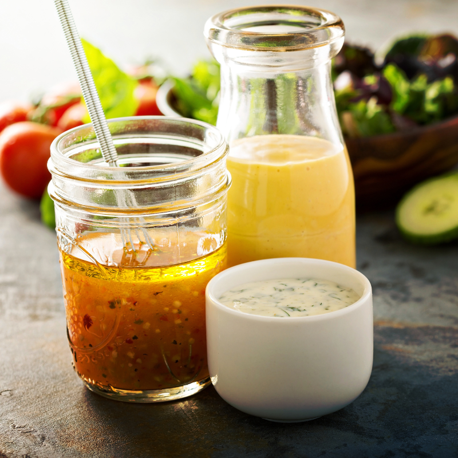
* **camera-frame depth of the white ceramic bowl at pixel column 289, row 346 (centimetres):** 34.8
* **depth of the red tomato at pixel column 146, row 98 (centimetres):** 66.0
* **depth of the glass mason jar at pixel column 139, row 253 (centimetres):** 36.9
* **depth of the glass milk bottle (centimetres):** 40.6
